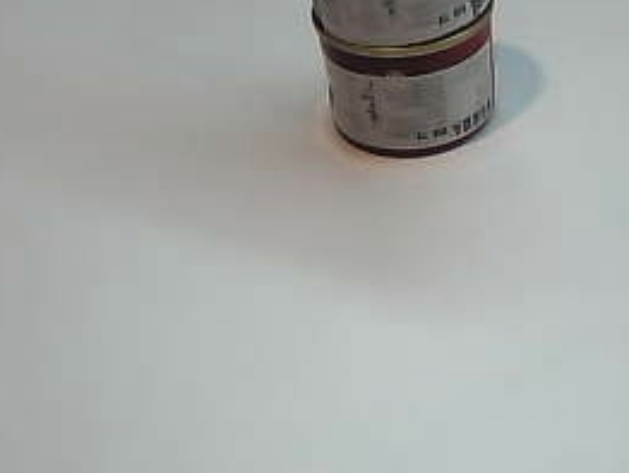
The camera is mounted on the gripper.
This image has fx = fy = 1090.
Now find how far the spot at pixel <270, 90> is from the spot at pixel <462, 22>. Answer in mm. around 84 mm
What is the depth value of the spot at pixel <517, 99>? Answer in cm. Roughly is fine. around 35 cm
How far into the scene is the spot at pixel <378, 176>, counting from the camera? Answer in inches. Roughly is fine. around 13 in
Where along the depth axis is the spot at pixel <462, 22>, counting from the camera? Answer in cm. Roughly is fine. around 31 cm
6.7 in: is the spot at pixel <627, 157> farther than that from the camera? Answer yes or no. yes
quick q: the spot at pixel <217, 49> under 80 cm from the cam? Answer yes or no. yes
